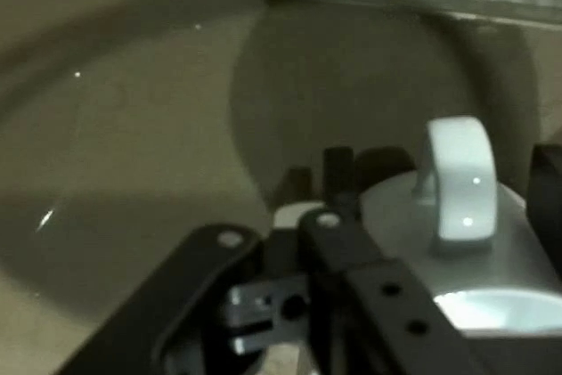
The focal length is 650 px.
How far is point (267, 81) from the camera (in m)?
0.195
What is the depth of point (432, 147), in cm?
15.3
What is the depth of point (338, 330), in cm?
10.3
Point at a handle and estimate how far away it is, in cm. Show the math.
Position in the image: (458, 176)
Endpoints: (456, 117), (456, 242)
Apparent size = 242 - 117 = 125 px
Real size ≈ 2.9 cm
Depth = focal length · real size / apparent size = 650 · 2.9 / 125 = 15.1 cm
